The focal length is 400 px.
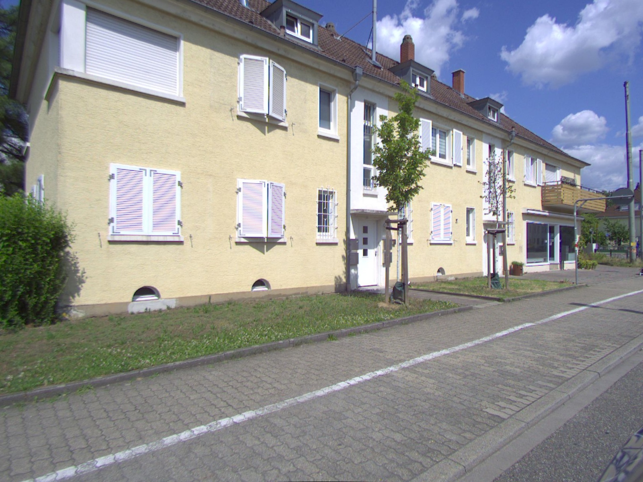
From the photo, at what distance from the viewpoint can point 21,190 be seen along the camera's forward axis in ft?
21.6

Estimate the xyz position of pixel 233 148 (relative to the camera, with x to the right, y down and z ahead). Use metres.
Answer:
(-2.08, -2.10, 9.46)

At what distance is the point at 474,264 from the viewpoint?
1639 cm

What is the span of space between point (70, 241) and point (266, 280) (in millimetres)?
4401

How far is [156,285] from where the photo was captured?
835 cm

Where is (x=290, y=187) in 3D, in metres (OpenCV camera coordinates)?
(-0.82, -1.36, 10.50)

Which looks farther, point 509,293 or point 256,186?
point 509,293

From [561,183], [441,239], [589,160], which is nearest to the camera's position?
[441,239]

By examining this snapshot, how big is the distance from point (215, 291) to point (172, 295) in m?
0.97

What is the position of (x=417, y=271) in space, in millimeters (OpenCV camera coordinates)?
(3353, 1035, 13933)

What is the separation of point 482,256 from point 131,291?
13.7 meters

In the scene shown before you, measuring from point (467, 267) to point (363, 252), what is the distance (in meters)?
5.79

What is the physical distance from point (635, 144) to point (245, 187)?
28817 mm

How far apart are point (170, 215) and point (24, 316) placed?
3.05 meters

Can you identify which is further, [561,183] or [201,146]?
[561,183]

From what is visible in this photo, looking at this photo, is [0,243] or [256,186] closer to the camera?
[0,243]

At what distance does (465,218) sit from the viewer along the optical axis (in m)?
15.9

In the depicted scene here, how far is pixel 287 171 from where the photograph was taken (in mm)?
10452

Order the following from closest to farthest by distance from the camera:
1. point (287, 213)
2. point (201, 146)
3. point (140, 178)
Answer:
point (140, 178)
point (201, 146)
point (287, 213)

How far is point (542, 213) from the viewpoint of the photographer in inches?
813

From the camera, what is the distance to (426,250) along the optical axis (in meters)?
14.3

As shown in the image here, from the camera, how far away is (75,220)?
7403 millimetres

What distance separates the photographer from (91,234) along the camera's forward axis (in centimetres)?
757
